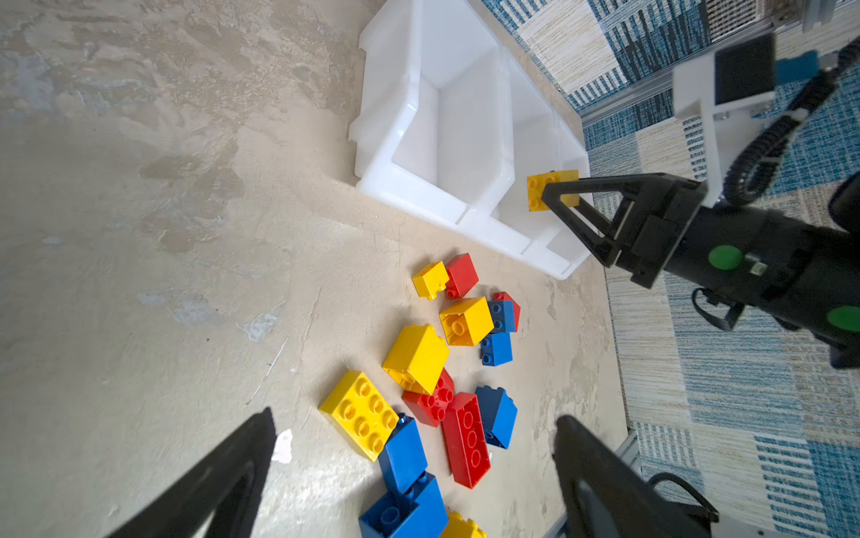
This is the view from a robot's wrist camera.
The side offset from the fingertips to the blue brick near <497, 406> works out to 84mm to the right.
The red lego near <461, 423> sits 198mm from the gripper's fingertips.
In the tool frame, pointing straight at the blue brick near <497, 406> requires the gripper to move down.
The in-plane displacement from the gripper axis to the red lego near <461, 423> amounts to 45mm to the right and 153mm down.
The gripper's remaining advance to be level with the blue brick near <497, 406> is 140mm.
